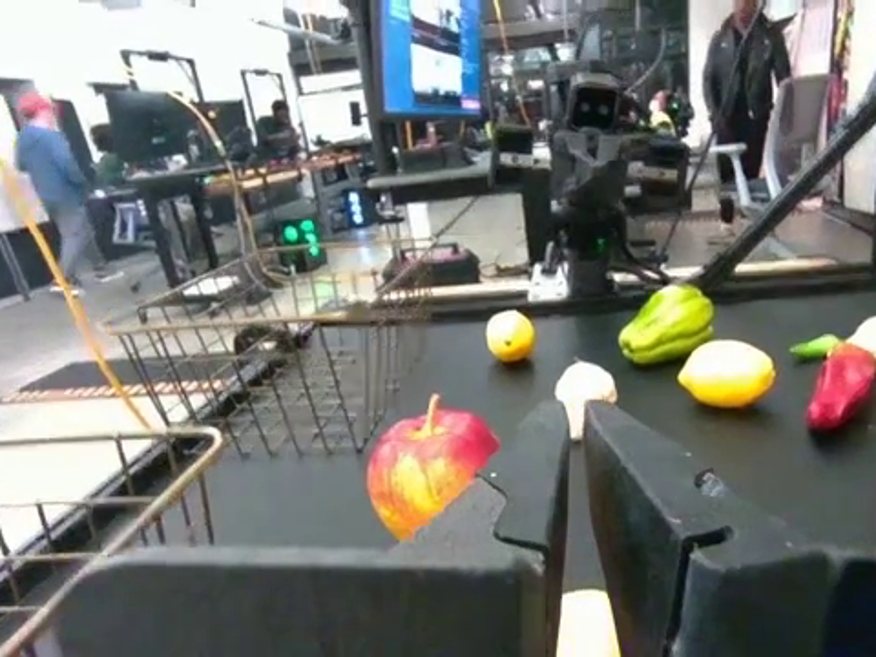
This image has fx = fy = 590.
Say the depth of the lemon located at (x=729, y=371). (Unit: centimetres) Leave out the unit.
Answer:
45.9
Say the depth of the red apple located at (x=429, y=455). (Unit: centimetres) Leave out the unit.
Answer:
31.9
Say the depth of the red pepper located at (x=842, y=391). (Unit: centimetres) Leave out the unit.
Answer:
43.2
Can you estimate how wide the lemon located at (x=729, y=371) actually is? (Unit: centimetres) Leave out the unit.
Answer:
6.2
